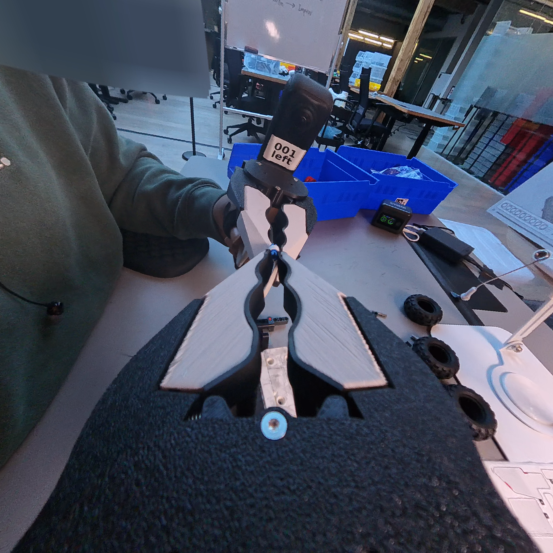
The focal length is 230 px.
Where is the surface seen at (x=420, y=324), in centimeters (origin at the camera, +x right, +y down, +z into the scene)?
(23.0, 7.6, 36.9)

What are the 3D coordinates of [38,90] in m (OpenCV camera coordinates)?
(-0.224, -0.175, 0.218)

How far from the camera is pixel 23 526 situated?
16.3 cm

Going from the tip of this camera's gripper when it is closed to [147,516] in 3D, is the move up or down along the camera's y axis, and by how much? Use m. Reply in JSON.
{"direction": "down", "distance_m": 0.055}

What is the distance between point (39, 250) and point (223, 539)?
0.290 meters

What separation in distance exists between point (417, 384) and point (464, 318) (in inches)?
17.55

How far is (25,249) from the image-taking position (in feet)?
0.682

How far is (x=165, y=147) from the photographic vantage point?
2512 millimetres

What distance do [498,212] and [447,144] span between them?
6.302 metres

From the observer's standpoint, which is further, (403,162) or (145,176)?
(403,162)

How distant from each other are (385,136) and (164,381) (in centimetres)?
419.9

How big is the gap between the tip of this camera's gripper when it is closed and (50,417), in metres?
0.253

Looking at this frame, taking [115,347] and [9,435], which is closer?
[9,435]

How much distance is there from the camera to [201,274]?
0.367m

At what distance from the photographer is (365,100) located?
9.757ft

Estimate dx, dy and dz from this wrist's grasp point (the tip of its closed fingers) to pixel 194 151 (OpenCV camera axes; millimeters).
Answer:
(-844, -1266, 2227)

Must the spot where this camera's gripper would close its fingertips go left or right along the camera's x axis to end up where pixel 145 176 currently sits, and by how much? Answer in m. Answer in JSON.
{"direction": "left", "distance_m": 0.189}

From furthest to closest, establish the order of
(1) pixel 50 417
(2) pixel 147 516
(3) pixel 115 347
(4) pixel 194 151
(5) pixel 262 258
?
(4) pixel 194 151
(3) pixel 115 347
(1) pixel 50 417
(5) pixel 262 258
(2) pixel 147 516

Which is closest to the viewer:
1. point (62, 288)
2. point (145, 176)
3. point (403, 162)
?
point (62, 288)

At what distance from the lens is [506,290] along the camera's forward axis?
1.625 ft

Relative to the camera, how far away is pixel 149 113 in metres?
3.272

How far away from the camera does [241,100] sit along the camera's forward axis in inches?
105.91

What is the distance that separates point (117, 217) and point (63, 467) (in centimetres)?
30.2

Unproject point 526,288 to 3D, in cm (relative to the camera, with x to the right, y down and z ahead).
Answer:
(197.0, 9.6, 182.5)

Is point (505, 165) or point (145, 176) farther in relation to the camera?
point (505, 165)

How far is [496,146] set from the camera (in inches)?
159.87

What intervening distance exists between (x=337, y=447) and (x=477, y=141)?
6.291 m
